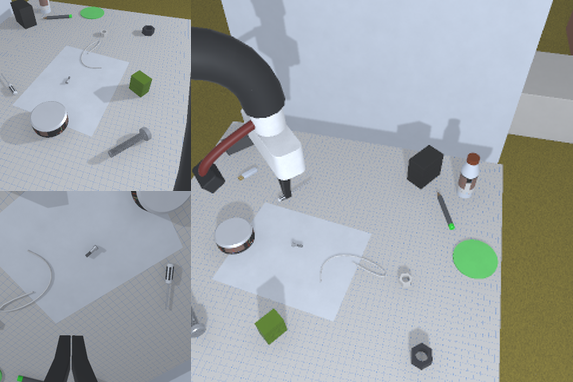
**Question:** Measure the straight-line distance from the point at x=134, y=196 to the point at x=152, y=275. Give it in centimeters.
**Answer:** around 15.2 cm

**Question:** Measure the straight-line distance from the bolt @ x=92, y=251 to the screwdriver @ x=168, y=278. Give it in centimeters.
**Answer:** around 15.4 cm

**Question:** Measure the straight-line distance from the point at x=121, y=342 to the point at x=151, y=312. Give it in centimeters.
**Answer:** around 9.9 cm

